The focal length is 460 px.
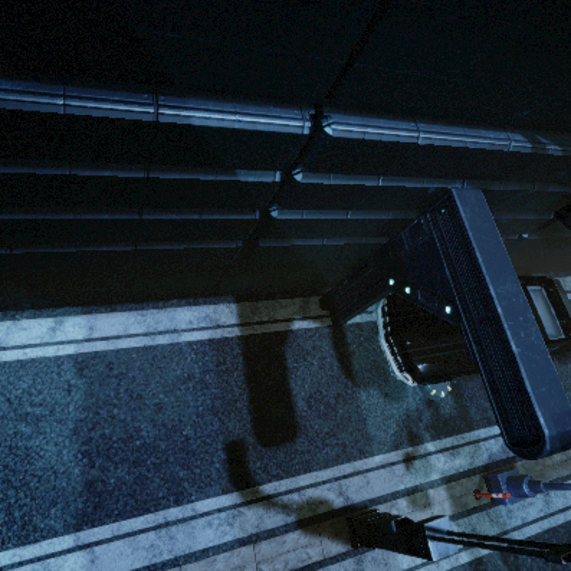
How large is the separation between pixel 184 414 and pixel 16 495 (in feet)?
8.98

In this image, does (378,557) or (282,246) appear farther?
(378,557)

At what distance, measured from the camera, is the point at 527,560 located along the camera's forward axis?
1031 centimetres

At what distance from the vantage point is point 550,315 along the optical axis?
10684mm

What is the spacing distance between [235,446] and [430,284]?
15.8 ft

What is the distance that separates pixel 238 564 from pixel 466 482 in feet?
16.9

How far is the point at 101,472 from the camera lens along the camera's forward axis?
8.29 meters

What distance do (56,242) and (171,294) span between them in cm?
344

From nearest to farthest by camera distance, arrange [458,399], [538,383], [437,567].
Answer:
1. [538,383]
2. [437,567]
3. [458,399]

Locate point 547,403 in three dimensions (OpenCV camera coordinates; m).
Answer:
(3.16, 1.39, 5.63)

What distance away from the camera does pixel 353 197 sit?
6.29 meters

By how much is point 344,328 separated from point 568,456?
21.3 ft

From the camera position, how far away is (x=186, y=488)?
863cm

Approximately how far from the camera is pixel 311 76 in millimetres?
4200

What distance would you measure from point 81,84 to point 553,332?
1069 cm

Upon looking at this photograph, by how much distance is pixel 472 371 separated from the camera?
9726 millimetres

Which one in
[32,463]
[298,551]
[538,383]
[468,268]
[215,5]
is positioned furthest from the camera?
[298,551]

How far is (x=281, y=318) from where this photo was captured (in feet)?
33.9

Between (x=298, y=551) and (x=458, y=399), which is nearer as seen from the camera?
(x=298, y=551)

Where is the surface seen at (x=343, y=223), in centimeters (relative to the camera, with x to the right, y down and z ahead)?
(91, -99, 706)

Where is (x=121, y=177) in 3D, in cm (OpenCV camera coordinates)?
(-174, -117, 489)

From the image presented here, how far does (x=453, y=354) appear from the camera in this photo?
378 inches
